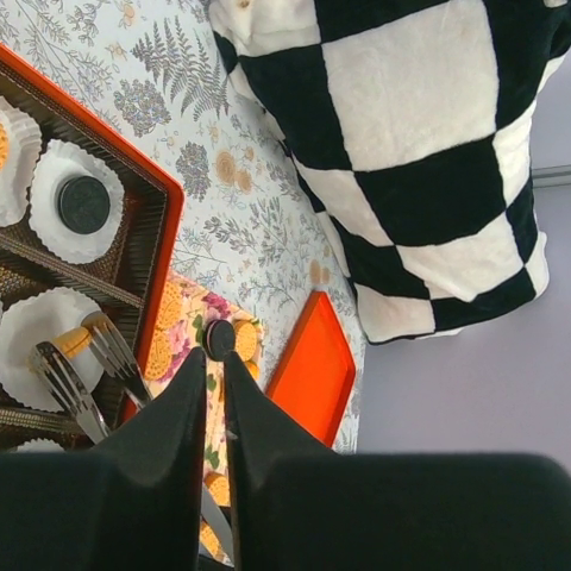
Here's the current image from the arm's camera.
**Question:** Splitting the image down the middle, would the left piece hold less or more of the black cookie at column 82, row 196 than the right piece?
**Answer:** more

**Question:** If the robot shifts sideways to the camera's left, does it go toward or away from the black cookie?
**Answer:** toward

